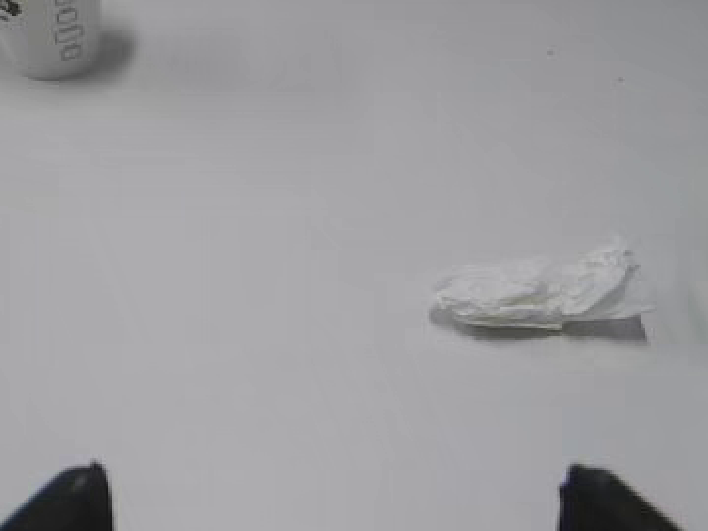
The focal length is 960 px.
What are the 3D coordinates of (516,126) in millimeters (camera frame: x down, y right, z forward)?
(-81, 95, 573)

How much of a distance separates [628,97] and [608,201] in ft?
0.331

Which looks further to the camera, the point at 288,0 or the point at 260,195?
the point at 288,0

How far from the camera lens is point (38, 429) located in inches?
15.85

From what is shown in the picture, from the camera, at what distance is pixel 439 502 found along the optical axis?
1.300 feet

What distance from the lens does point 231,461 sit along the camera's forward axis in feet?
1.313

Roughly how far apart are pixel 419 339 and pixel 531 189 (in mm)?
129

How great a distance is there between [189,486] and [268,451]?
1.43 inches

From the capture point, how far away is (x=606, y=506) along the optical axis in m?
0.106

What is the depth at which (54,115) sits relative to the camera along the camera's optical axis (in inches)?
21.52

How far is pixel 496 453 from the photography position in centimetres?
41.5

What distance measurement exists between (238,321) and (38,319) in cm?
9.3

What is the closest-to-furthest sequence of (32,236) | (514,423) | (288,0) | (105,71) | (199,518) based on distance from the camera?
(199,518) < (514,423) < (32,236) < (105,71) < (288,0)

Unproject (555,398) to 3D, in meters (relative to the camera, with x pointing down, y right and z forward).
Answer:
(0.060, 0.091, 0.438)

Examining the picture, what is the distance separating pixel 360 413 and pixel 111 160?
0.209 metres

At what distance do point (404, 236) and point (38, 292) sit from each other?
0.184 metres

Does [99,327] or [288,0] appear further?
[288,0]

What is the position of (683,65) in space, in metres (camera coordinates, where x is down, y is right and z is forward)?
(-0.127, 0.210, 0.632)

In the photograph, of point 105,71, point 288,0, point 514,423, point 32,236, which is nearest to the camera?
point 514,423

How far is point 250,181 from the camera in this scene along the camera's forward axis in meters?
0.521

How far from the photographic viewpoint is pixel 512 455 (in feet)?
1.362

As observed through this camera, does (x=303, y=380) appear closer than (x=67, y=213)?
Yes

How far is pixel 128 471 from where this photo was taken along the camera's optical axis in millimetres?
393
